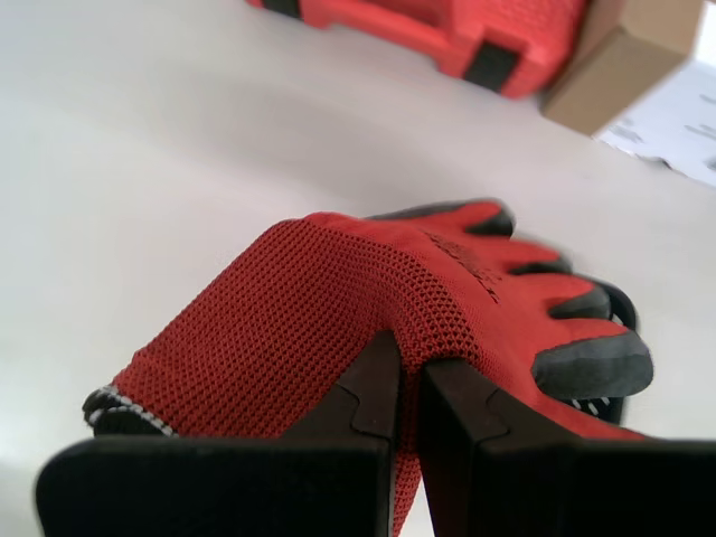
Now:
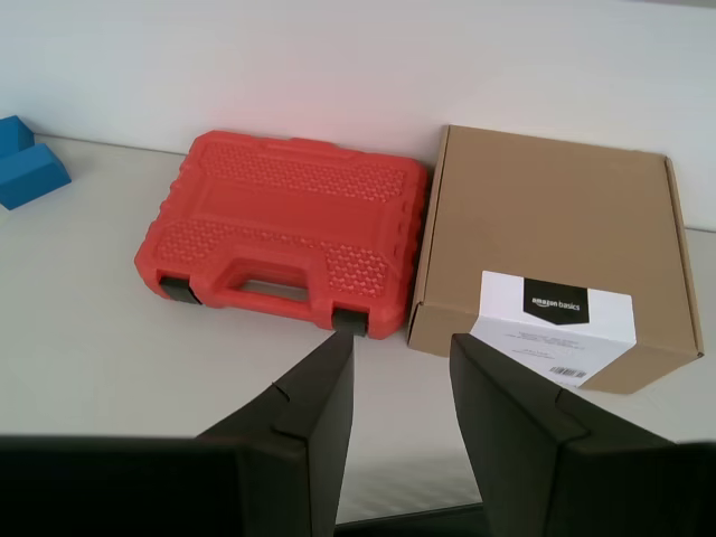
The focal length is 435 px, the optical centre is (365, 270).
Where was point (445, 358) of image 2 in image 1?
[584, 135]
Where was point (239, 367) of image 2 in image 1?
[339, 109]
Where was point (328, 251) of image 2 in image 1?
out of view
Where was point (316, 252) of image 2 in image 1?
out of view
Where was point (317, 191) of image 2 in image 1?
out of view
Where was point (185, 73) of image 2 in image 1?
out of view
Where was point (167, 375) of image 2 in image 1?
[251, 105]
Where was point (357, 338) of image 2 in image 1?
[483, 95]
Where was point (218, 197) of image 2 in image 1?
out of view
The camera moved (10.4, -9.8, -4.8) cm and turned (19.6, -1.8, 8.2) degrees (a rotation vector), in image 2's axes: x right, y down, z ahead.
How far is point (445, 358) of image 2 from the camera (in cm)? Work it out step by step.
Same point in image 1: (584, 135)
Lens distortion: small
Corrected for the turn = (584, 135) rotated by (-19.6, 1.8, -8.2) degrees = (578, 257)
Disparity in x = 578 - 445 = 133 px
Pixels from centre = 578 - 365 = 213 px
Depth = (focal length * move right - pixels from centre * move ahead) / disparity = (435 * 10.4 - 213 * (-4.8)) / 133 = (4524 - (-1022.4)) / 133 = 5546.4 / 133 = 41.7 cm
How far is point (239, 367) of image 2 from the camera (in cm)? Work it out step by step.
Same point in image 1: (339, 109)
Lens distortion: small
Corrected for the turn = (339, 109) rotated by (-19.6, 1.8, -8.2) degrees = (343, 268)
Disparity in x = 343 - 239 = 104 px
Pixels from centre = 343 - 365 = -22 px
Depth = (focal length * move right - pixels from centre * move ahead) / disparity = (435 * 10.4 - (-22) * (-4.8)) / 104 = (4524 - 105.6) / 104 = 4418.4 / 104 = 42.5 cm
